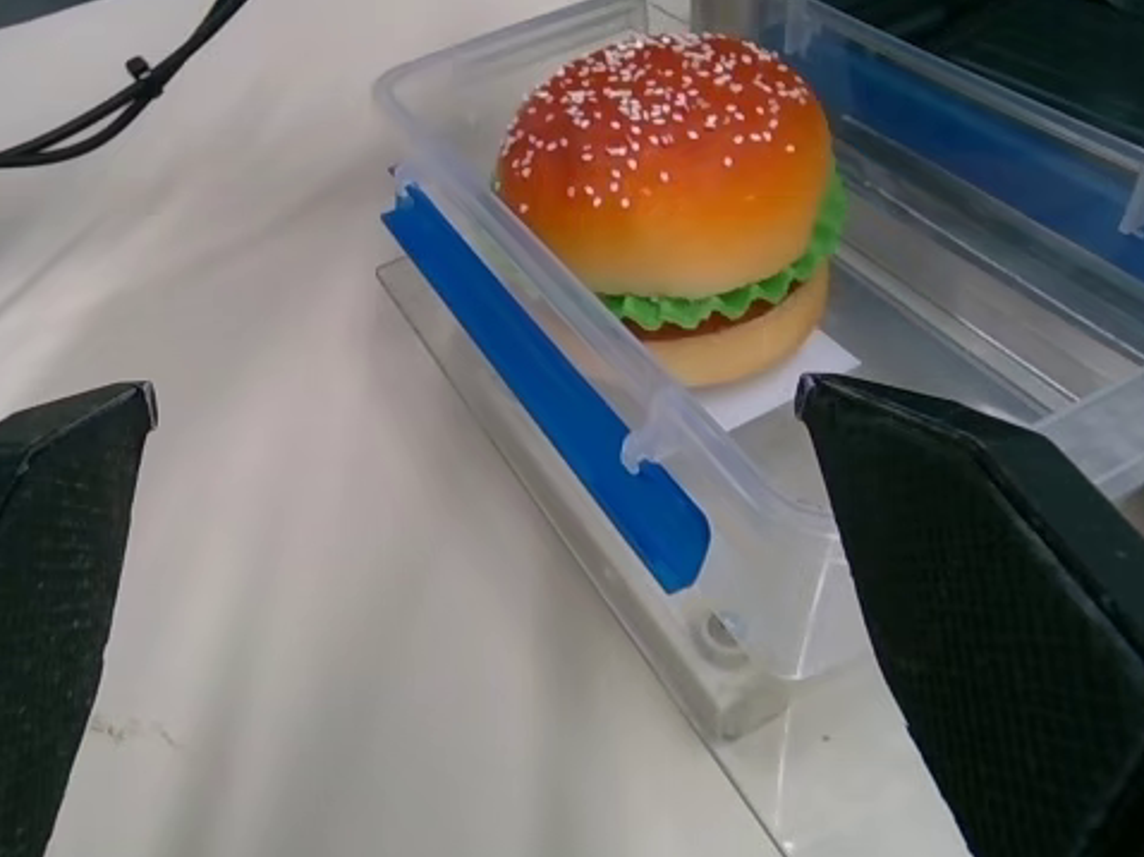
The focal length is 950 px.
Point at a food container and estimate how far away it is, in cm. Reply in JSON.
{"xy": [1023, 271], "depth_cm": 27.5}
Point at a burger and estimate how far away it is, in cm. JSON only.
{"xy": [668, 163], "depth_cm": 23.2}
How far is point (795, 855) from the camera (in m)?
0.198
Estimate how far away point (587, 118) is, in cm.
24.5
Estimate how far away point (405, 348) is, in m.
0.339
